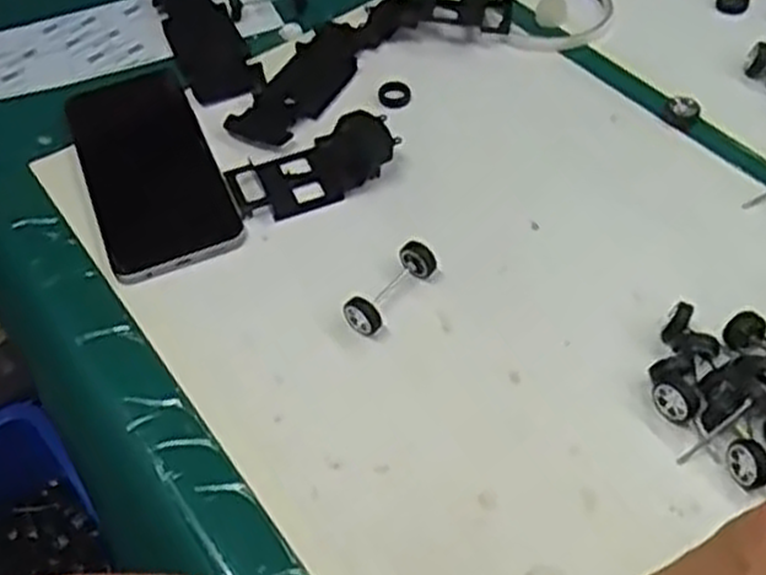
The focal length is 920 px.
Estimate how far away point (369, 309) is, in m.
0.455
